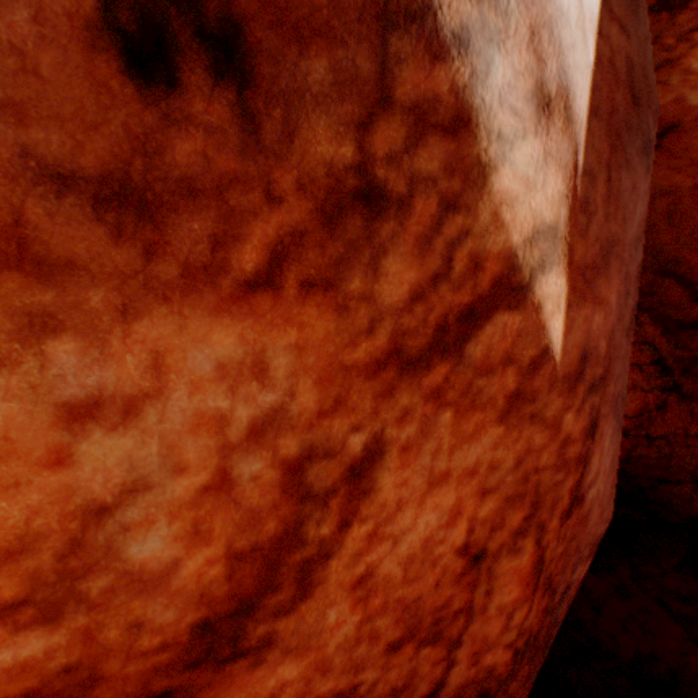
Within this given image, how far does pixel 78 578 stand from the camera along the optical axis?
1.72 meters

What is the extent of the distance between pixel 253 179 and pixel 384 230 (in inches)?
21.5

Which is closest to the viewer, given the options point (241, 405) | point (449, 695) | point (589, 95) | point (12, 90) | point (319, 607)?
point (12, 90)

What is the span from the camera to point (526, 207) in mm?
2341

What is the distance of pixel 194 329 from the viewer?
161cm

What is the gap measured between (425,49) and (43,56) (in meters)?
1.17

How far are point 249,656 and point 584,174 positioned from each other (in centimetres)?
295

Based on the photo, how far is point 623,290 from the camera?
380 cm

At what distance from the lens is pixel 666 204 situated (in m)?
6.30

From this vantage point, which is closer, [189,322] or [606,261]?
[189,322]

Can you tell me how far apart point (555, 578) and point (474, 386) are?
207cm

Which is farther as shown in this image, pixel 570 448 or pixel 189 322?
pixel 570 448

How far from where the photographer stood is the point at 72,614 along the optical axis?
175 centimetres

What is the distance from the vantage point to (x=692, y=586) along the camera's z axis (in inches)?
279

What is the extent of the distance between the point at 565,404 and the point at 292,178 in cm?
212

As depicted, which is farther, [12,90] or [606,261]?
[606,261]

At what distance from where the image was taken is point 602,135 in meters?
3.15

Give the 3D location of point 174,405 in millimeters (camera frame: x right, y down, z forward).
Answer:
(-559, 174, 1675)

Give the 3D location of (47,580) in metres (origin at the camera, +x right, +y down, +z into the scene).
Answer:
(-0.93, 0.70, 1.66)

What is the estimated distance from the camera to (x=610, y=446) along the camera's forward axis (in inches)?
163

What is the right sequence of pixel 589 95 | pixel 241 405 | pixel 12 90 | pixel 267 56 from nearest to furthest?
pixel 12 90, pixel 267 56, pixel 241 405, pixel 589 95

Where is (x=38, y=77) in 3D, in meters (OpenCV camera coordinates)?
(-0.74, -0.65, 1.16)

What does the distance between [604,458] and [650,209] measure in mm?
4022
